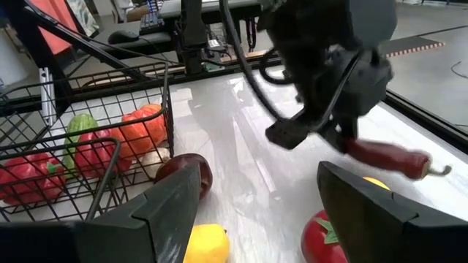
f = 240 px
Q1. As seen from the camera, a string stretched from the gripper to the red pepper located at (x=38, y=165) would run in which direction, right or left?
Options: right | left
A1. left

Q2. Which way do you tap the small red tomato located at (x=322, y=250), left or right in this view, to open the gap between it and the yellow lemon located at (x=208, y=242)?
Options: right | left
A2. right

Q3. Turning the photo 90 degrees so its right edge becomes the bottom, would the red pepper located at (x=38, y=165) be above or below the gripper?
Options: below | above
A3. above

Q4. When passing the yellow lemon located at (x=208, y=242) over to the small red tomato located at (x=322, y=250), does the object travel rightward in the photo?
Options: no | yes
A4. yes

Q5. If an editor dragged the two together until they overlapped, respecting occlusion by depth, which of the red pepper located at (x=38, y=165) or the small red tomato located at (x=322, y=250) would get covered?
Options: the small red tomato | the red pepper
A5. the red pepper

